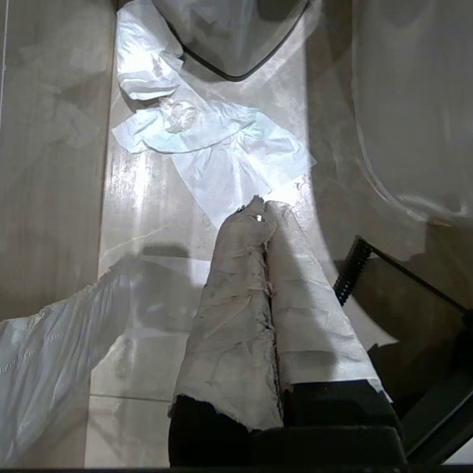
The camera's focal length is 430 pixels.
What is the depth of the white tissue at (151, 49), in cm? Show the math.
Real size ~ 8.7 cm
Edge pixels: (115, 49), (182, 49)
Apparent size = 182 - 115 = 67 px
Depth = focal length * real size / apparent size = 430 * 8.7 / 67 = 55.8 cm
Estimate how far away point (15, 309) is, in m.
0.38
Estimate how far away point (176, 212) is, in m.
0.59
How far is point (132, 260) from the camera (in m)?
0.59
